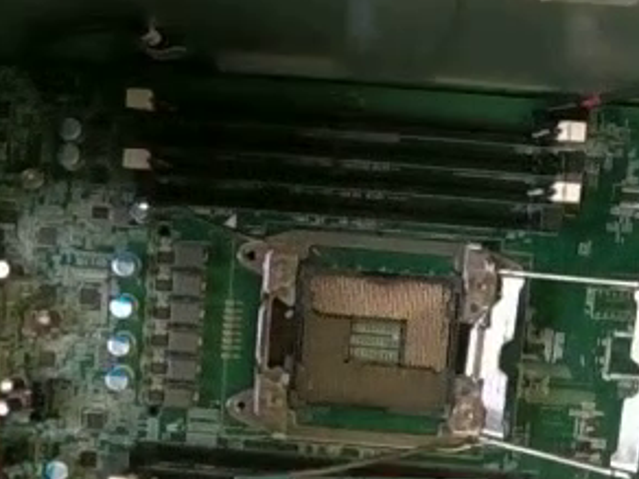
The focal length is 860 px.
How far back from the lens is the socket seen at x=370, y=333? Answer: 314 millimeters.
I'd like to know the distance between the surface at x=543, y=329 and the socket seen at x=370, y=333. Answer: 64 millimeters.
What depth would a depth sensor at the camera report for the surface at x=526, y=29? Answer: 248 millimeters.
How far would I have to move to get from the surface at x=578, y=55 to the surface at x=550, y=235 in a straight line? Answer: 73 millimeters.
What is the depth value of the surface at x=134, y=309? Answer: 317 millimeters.
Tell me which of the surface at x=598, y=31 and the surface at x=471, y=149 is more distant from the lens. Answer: The surface at x=471, y=149.
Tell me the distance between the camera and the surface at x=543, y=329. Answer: 317 millimeters.
